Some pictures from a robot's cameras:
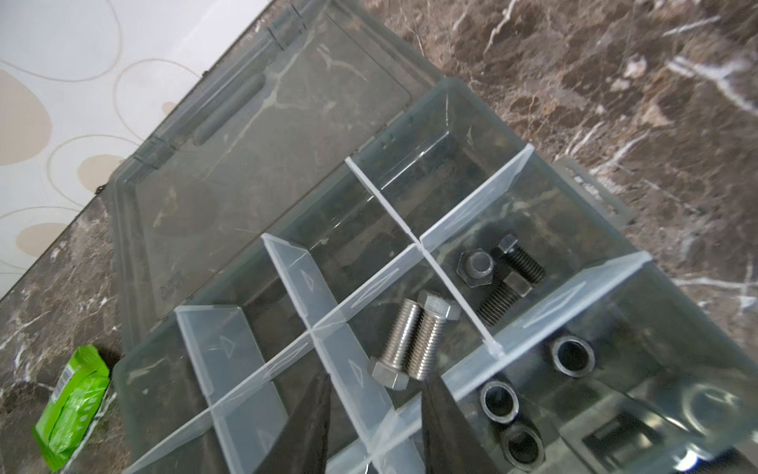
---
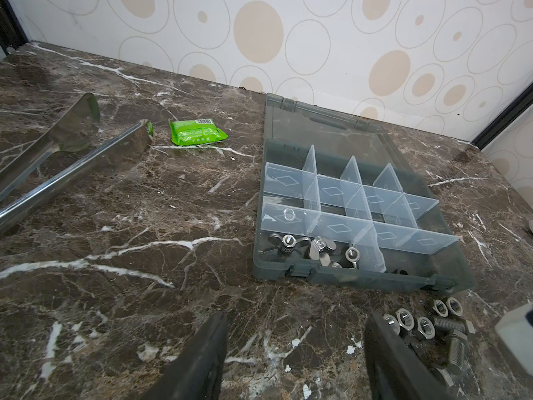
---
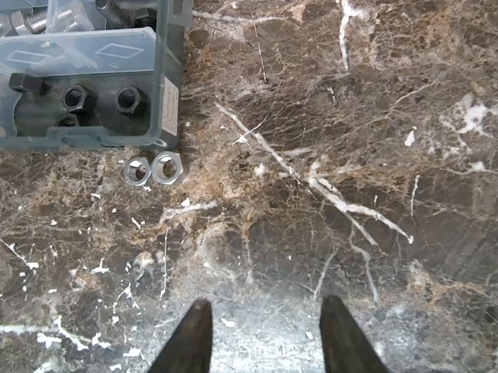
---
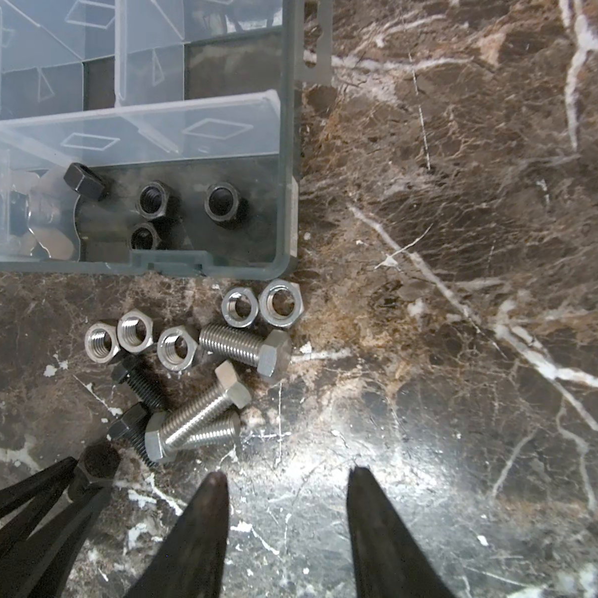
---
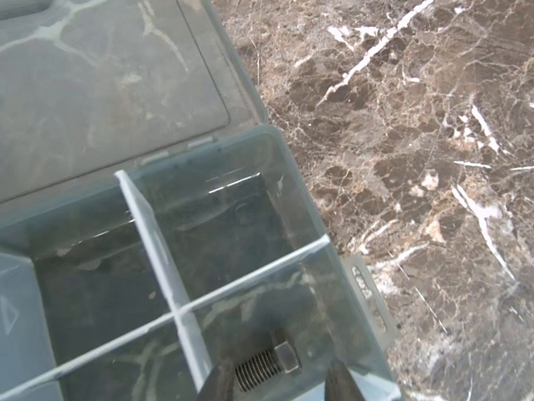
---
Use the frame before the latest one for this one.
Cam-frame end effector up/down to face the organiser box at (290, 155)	up
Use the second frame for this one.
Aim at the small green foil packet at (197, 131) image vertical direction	up
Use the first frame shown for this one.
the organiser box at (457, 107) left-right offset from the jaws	right: 5.4 cm
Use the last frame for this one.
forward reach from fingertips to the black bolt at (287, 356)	5.9 cm
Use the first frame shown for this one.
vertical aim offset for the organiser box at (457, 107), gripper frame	up: 8.0 cm
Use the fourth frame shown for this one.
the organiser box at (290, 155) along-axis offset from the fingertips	9.0 cm
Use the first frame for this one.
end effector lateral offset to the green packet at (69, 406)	left: 26.6 cm
